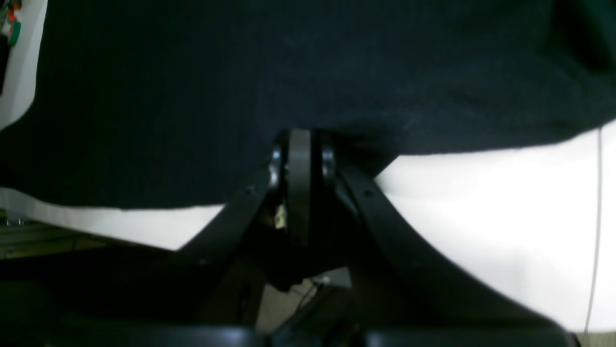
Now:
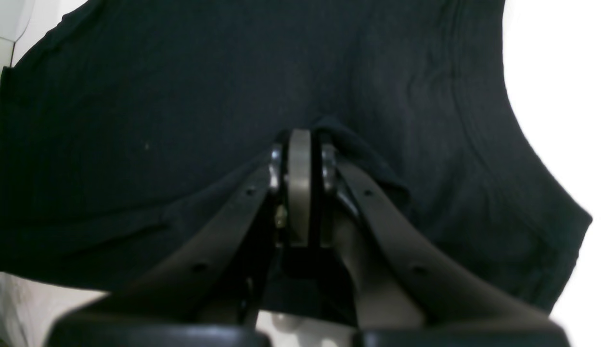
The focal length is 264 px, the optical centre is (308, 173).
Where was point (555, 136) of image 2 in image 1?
out of view
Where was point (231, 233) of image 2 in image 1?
on the gripper
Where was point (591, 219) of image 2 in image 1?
out of view
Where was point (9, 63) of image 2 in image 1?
out of view
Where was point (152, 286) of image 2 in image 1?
on the gripper
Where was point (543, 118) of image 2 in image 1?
out of view
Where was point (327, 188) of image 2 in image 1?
on the gripper
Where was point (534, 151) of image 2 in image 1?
out of view
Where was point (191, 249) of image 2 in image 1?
on the gripper
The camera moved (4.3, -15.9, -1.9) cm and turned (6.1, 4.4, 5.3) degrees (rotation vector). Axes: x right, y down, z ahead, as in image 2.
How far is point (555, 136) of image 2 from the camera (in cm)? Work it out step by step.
Match in image 1: out of view, so can't triangulate
Depth by eye ~ 13.3 cm
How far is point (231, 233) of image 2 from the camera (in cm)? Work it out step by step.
Match in image 1: it moves with the camera, so can't triangulate
Depth by eye ~ 6.8 cm
